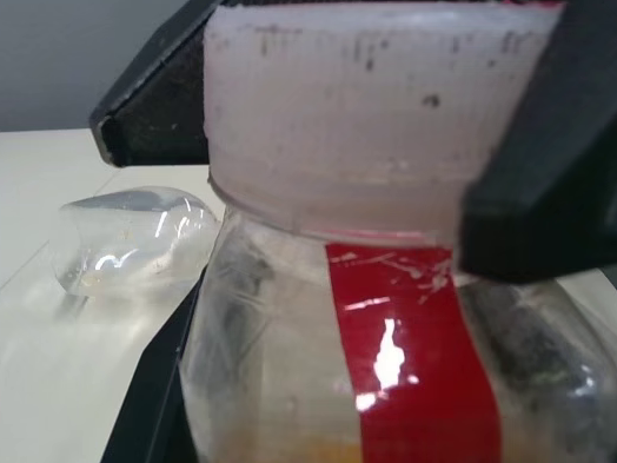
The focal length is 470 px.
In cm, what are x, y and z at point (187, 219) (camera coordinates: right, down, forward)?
(-7.3, -0.7, 28.0)

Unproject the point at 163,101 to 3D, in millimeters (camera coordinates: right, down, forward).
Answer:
(-20, -18, 63)

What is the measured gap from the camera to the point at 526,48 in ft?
0.190

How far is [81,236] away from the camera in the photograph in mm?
282

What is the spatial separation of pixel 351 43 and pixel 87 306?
290mm

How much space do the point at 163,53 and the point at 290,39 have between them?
18 millimetres

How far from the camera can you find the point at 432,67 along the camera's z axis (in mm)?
60

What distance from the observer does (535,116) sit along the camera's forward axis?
54mm

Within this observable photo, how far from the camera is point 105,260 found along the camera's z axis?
27.7 cm

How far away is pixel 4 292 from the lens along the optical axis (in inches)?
12.50

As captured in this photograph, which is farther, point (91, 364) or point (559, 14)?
point (91, 364)

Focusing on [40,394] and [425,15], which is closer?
[425,15]

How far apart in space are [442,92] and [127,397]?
5.8 cm

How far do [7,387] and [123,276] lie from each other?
8.1 cm

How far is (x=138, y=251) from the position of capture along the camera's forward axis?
0.275 m

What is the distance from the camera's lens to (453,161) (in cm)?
6.4

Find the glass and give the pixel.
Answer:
[132,240]

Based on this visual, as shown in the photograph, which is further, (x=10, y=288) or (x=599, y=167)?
(x=10, y=288)
